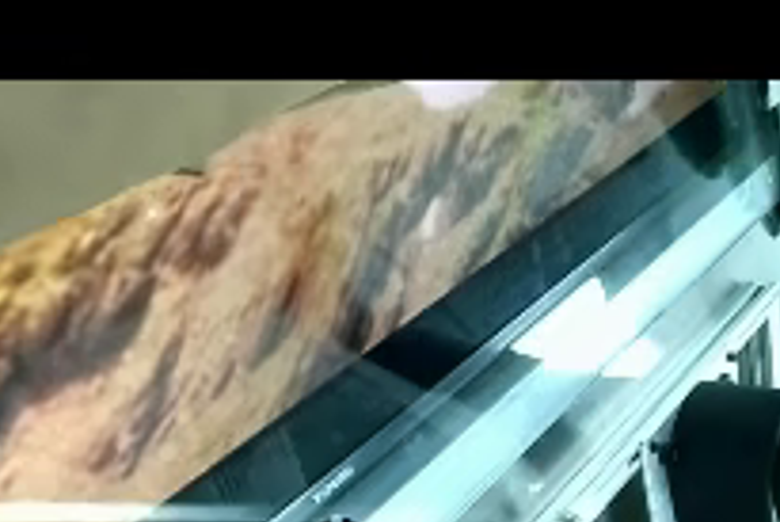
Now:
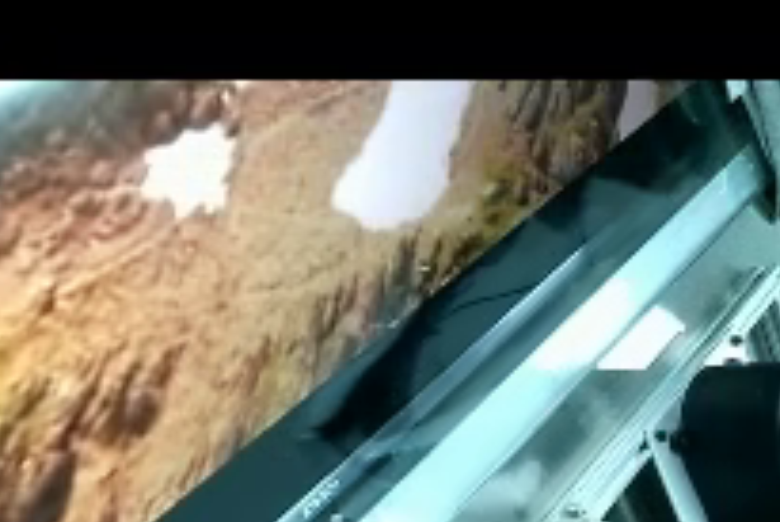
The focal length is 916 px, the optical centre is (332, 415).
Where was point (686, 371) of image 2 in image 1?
[683, 383]
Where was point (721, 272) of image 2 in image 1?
[724, 283]
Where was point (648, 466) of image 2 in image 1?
[636, 477]
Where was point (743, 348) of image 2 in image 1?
[735, 365]
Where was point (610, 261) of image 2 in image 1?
[639, 256]
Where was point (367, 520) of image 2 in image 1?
[376, 515]
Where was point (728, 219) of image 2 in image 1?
[744, 229]
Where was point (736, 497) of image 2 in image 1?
[712, 517]
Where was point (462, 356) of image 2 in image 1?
[485, 343]
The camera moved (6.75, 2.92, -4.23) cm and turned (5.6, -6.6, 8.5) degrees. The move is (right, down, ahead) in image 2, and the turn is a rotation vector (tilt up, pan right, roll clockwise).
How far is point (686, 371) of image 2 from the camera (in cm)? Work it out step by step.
In image 1: (683, 383)
Lens distortion: small
Corrected for the turn = (683, 383) rotated by (-5.6, 6.6, -8.5) degrees = (807, 411)
Shift in x = 807 - 686 = 121 px
Pixels from centre = 807 - 332 = 475 px
Depth = (focal length · move right - pixels from centre · move ahead) / shift = (916 · 6.75 - 475 · (-4.23)) / 121 = (6183 - (-2009.25)) / 121 = 8192.25 / 121 = 67.7 cm
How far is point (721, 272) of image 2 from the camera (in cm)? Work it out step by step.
In image 1: (724, 283)
Lens distortion: small
Corrected for the turn = (724, 283) rotated by (-5.6, 6.6, -8.5) degrees = (831, 301)
Shift in x = 831 - 721 = 110 px
Pixels from centre = 831 - 332 = 499 px
Depth = (focal length · move right - pixels from centre · move ahead) / shift = (916 · 6.75 - 499 · (-4.23)) / 110 = (6183 - (-2110.77)) / 110 = 8293.77 / 110 = 75.4 cm
